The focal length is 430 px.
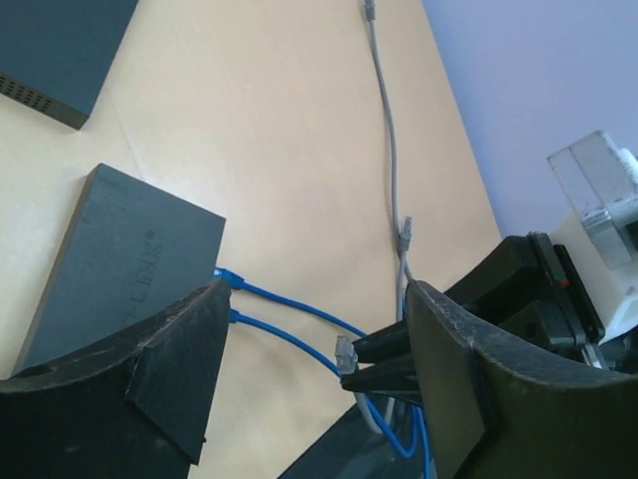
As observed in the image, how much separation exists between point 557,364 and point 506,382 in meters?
0.02

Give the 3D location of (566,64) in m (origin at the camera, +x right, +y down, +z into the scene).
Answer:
(0.378, -0.268, 0.639)

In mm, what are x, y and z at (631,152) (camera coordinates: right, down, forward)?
(462, -129, 611)

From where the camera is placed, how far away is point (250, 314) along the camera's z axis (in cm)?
37.1

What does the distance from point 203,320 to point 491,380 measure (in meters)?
0.08

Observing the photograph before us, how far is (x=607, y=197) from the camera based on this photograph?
0.479 feet

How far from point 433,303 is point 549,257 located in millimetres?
109

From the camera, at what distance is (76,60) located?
0.944 feet

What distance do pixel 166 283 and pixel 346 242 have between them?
224mm

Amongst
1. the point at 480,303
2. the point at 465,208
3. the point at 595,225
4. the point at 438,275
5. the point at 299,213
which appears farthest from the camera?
the point at 465,208

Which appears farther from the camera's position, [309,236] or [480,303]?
[309,236]

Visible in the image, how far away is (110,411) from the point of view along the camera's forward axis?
2.83 inches

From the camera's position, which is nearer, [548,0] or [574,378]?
[574,378]

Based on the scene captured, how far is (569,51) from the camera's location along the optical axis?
0.63 metres

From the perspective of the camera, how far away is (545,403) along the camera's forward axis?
52mm

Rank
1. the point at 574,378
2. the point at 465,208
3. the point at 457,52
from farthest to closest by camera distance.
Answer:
the point at 457,52
the point at 465,208
the point at 574,378

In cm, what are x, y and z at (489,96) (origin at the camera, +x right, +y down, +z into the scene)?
(29.1, -24.5, 72.2)

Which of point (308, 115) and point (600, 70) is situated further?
point (600, 70)

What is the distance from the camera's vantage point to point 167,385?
0.10m

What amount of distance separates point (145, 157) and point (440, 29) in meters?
0.62

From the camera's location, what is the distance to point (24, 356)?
24.1 centimetres

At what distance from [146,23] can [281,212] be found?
19.5cm

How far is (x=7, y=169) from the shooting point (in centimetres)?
27.0
